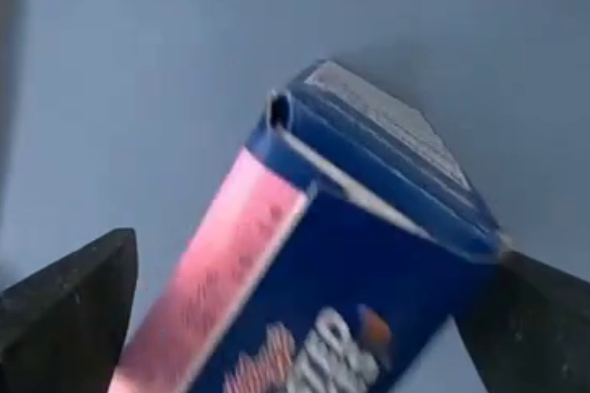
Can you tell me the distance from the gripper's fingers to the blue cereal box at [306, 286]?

3.3 centimeters.

